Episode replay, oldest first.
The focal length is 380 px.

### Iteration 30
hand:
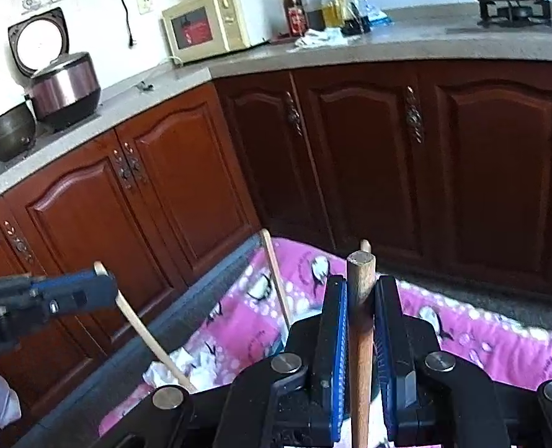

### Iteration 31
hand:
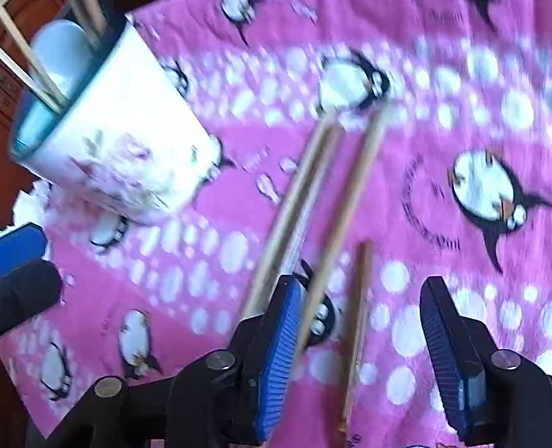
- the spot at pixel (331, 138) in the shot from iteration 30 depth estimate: 1126 mm
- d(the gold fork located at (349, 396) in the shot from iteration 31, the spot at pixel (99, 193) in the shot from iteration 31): 190 mm
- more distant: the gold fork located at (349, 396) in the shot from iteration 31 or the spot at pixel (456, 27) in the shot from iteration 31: The spot at pixel (456, 27) in the shot from iteration 31
